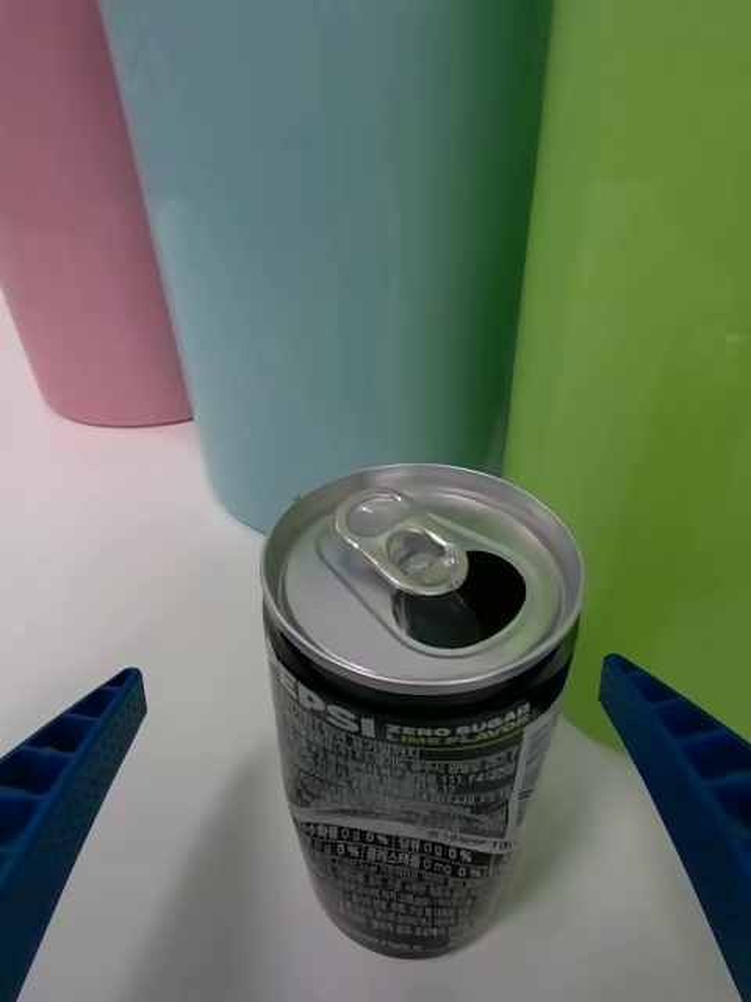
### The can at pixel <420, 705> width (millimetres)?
~47 millimetres

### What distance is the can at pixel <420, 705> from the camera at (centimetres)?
~8.5 centimetres

